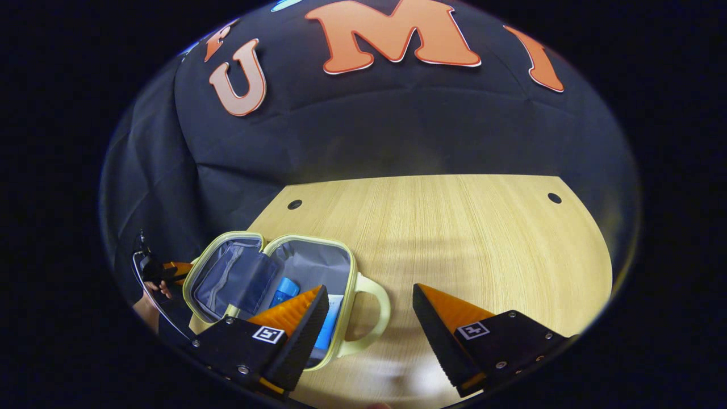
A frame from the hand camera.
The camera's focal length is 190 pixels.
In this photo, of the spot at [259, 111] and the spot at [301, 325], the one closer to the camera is the spot at [301, 325].
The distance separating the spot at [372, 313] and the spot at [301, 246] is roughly 211 mm.
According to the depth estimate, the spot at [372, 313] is 271 mm from the camera.
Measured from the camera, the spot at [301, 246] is 367 mm away.
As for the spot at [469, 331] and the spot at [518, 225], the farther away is the spot at [518, 225].
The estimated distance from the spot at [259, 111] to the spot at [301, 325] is 631 mm.
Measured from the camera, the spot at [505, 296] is 221 mm away.
